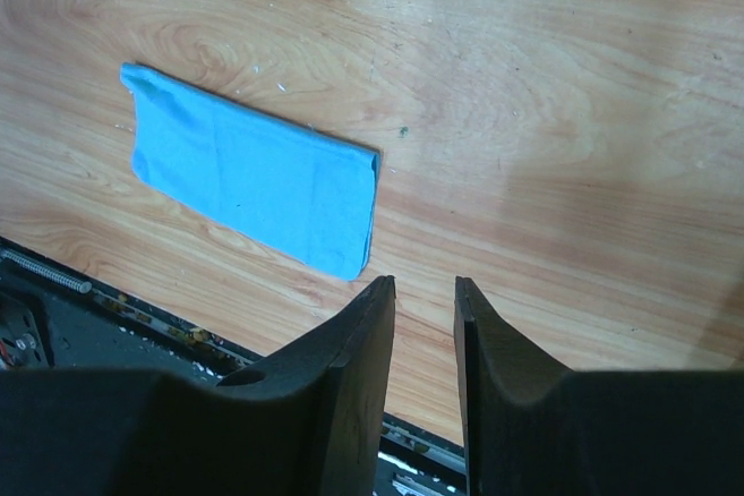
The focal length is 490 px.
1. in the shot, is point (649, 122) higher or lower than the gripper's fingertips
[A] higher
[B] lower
[A]
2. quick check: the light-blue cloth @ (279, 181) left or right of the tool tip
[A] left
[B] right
[A]
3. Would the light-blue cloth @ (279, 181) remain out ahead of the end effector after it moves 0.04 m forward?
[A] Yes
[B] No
[A]
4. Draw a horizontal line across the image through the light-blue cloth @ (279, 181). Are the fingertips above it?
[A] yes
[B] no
[B]
